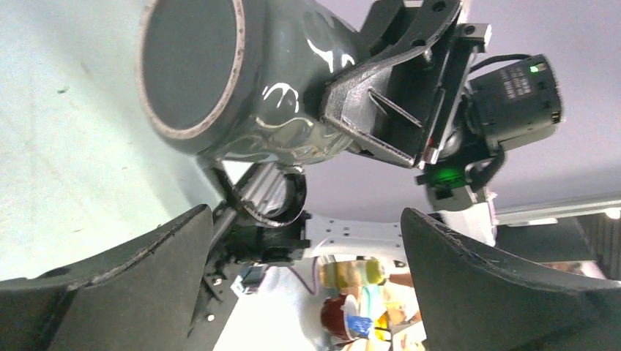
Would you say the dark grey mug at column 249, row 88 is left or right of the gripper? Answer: left
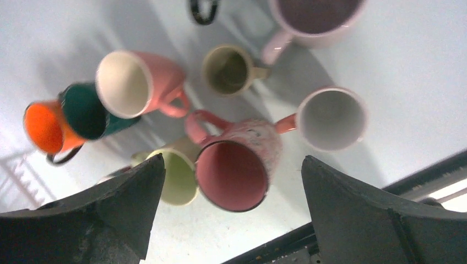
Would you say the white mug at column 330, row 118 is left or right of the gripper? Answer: right
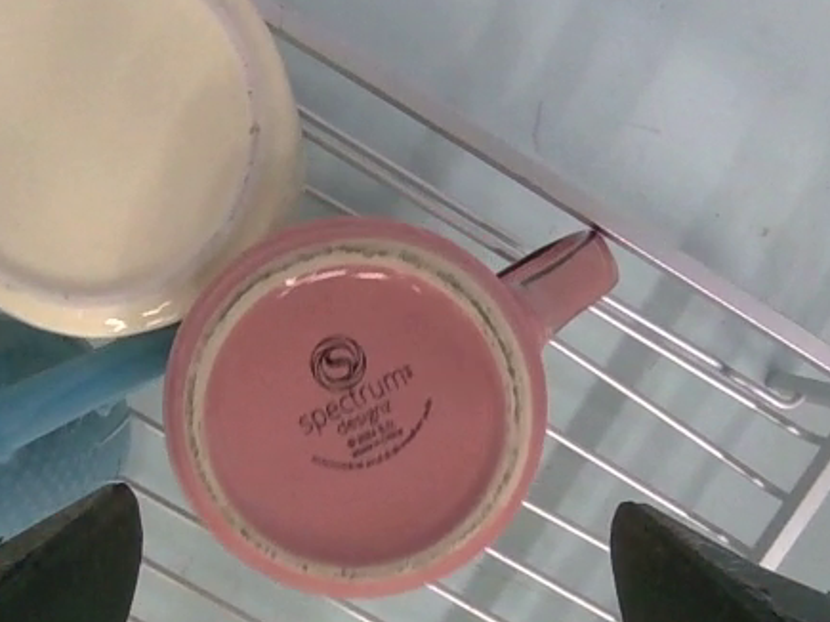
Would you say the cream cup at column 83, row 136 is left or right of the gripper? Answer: left
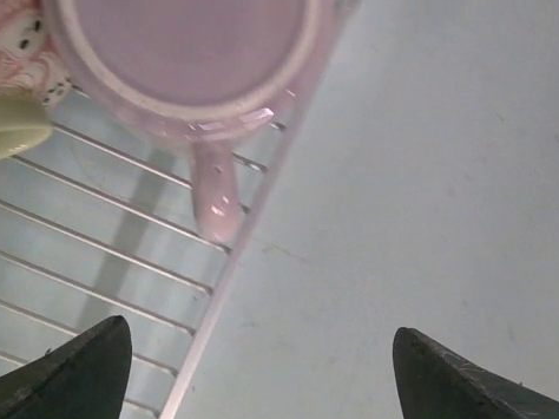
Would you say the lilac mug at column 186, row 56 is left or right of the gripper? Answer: left
